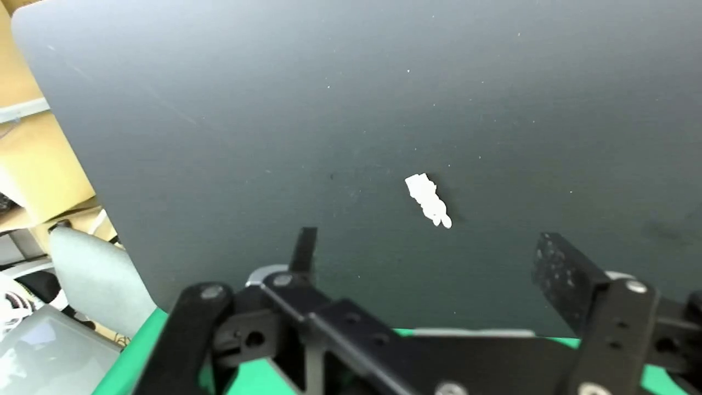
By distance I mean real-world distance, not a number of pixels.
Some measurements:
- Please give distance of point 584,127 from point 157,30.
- around 0.635m
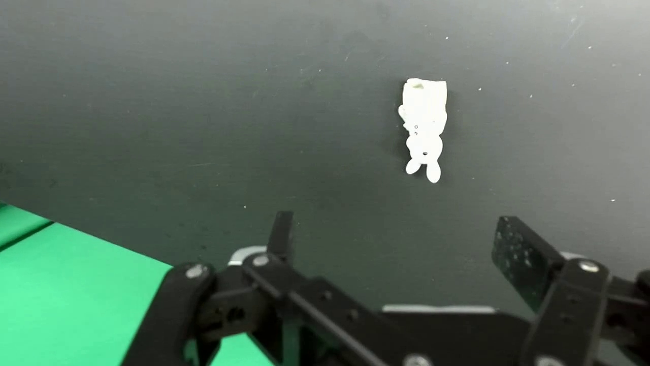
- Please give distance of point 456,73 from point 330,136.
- around 0.136m
